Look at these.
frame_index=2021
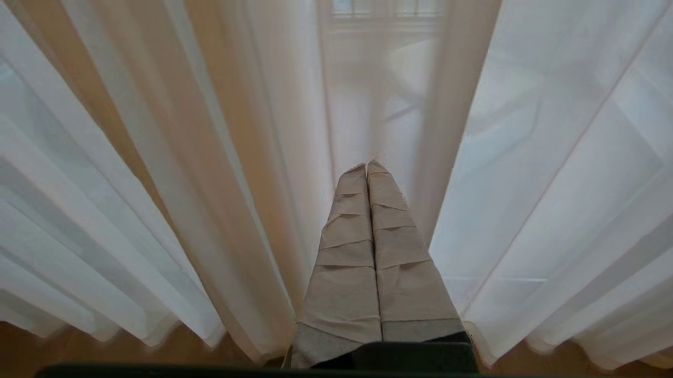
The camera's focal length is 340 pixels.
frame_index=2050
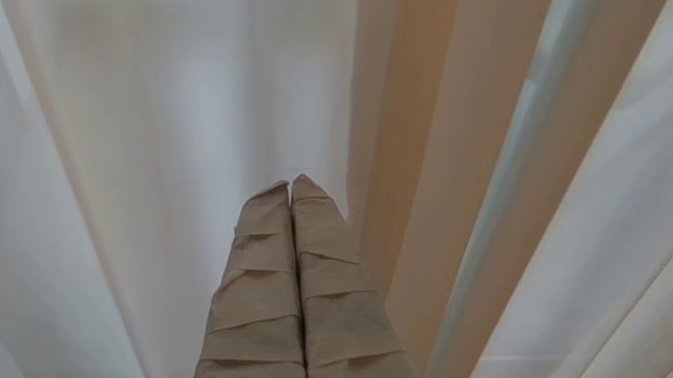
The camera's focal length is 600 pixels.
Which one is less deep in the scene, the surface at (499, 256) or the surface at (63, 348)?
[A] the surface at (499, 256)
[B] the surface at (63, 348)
[A]
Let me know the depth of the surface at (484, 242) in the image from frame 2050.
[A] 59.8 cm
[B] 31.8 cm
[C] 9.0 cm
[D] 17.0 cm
[A]
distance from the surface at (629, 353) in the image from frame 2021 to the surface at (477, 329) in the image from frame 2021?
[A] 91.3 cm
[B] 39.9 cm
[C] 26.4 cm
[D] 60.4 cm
[B]
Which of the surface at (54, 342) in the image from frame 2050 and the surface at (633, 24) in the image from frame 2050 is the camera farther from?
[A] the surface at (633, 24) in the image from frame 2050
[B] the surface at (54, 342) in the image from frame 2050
[B]
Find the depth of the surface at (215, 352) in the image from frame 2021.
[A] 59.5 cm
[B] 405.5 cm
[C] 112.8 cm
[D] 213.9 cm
[C]
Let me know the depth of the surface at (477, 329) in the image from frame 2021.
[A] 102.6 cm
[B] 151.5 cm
[A]
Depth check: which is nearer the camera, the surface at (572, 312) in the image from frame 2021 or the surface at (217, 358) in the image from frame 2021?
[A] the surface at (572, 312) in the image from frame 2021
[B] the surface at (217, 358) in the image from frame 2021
[A]
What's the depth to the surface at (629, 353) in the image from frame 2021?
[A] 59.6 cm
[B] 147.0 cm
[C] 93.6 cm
[C]
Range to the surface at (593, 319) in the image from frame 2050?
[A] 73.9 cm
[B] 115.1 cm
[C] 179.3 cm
[A]
